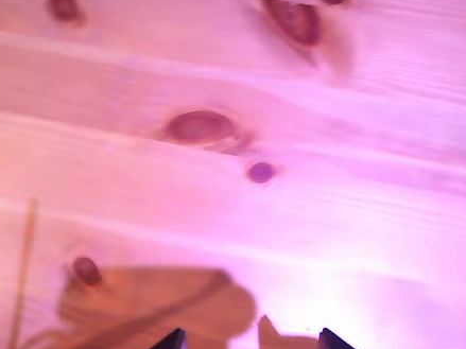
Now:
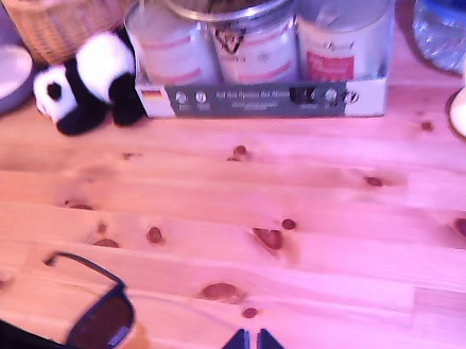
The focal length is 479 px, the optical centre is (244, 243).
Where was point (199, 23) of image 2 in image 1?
out of view
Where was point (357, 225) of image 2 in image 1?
[464, 2]
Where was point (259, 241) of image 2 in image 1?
[274, 26]
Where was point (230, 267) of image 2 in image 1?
[220, 80]
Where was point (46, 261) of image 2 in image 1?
out of view
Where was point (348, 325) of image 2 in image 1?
[445, 201]
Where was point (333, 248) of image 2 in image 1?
[419, 48]
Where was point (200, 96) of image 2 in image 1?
out of view
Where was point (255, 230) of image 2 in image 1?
[265, 3]
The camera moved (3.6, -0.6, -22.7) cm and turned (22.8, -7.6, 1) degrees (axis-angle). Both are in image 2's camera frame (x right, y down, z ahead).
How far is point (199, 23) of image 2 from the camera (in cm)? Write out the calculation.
Same point in image 1: out of view, so can't triangulate
Depth by eye ≈ 54.1 cm
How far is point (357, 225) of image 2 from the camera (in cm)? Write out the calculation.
Same point in image 1: (464, 2)
Lens distortion: small
With the camera's turn undone = (464, 2) rotated by (-22.8, 7.6, -1) degrees = (514, 198)
Parallax in x = 514 − 357 = 157 px
Pixels from centre = 514 − 244 = 270 px
Depth = (focal length × move right − pixels from centre × move ahead) ÷ parallax = (479 × 3.6 − 270 × (-22.7)) ÷ 157 = (1724.4 − (-6129)) ÷ 157 = 7853.4 ÷ 157 = 50.0 cm
